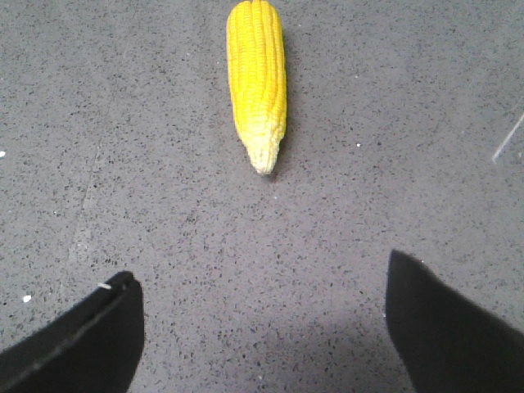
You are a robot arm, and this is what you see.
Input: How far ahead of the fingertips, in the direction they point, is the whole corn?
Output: Approx. 232 millimetres.
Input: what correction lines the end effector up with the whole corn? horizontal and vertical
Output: Left: 5 millimetres, up: 39 millimetres.
